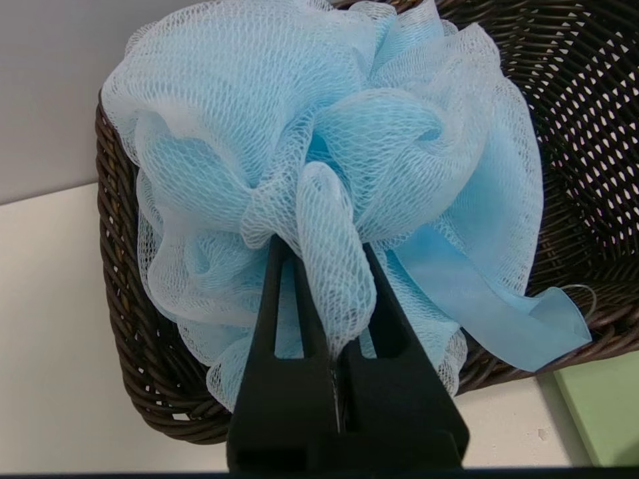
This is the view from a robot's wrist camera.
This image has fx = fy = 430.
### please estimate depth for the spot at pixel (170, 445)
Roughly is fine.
0.25m.

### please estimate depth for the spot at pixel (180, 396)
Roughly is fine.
0.17m.

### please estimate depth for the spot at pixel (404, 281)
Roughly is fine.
0.13m.

